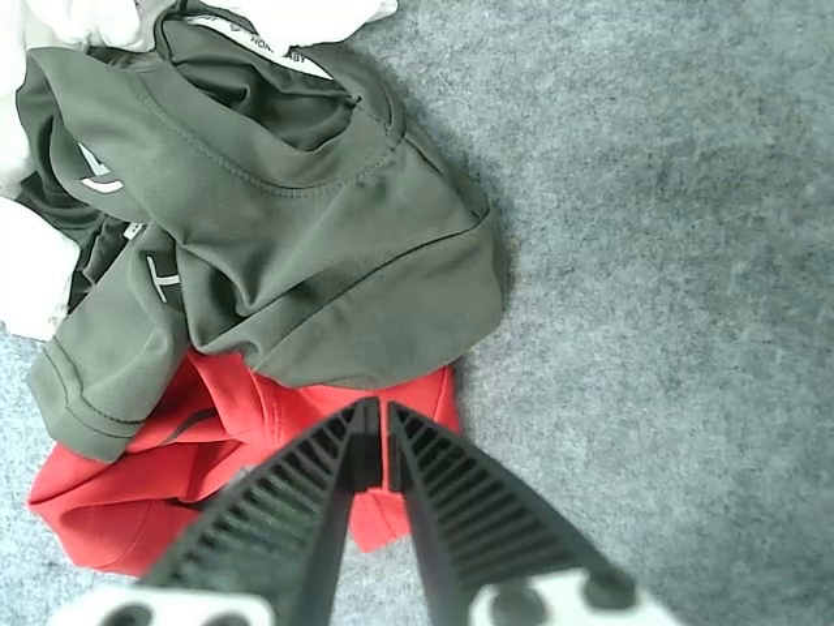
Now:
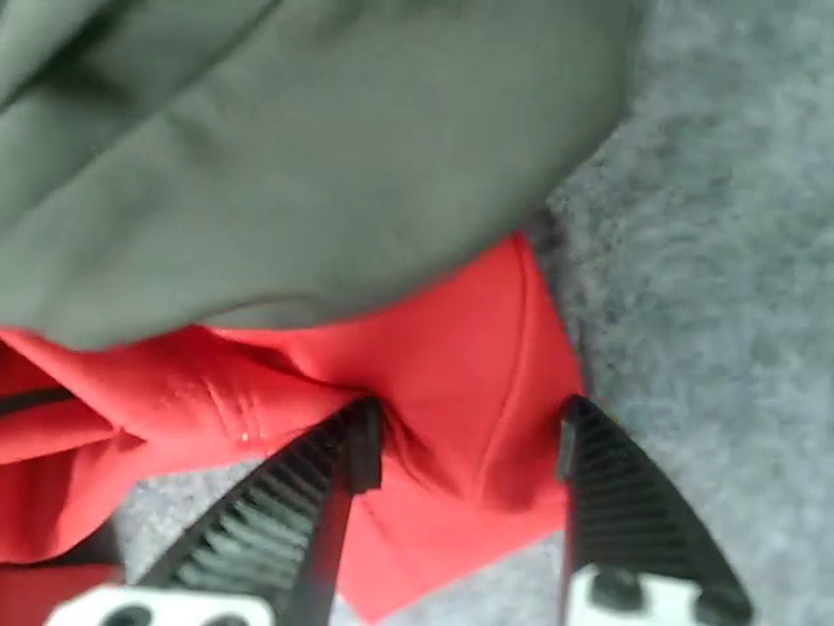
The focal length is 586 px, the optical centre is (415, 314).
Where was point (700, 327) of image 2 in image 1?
[543, 413]
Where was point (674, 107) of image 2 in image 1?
[537, 317]
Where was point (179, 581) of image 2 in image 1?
on the gripper
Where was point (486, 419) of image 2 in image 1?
hidden
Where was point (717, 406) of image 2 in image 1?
[548, 450]
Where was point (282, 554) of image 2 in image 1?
moved
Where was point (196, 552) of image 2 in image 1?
on the gripper
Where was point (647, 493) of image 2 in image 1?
on the gripper
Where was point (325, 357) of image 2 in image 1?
hidden
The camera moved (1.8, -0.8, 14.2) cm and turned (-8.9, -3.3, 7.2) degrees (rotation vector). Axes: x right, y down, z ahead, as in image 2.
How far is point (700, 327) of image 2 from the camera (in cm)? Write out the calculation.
Match in image 1: (543, 413)
Lens distortion: small
With the camera's turn undone = (543, 413) rotated by (8.9, 3.3, -7.2) degrees = (583, 303)
Shift in x = 583 - 700 = -117 px
Pixels from centre = 583 - 415 = 168 px
Depth = (focal length * move right - pixels from centre * move ahead) / shift = (586 * 1.8 - 168 * 14.2) / (-117) = (1054.8 - 2385.6) / (-117) = -1330.8 / (-117) = 11.4 cm
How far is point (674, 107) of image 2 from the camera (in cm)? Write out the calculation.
Match in image 1: (537, 317)
Lens distortion: small
With the camera's turn undone = (537, 317) rotated by (8.9, 3.3, -7.2) degrees = (568, 207)
Shift in x = 568 - 674 = -106 px
Pixels from centre = 568 - 415 = 153 px
Depth = (focal length * move right - pixels from centre * move ahead) / shift = (586 * 1.8 - 153 * 14.2) / (-106) = (1054.8 - 2172.6) / (-106) = -1117.8 / (-106) = 10.5 cm
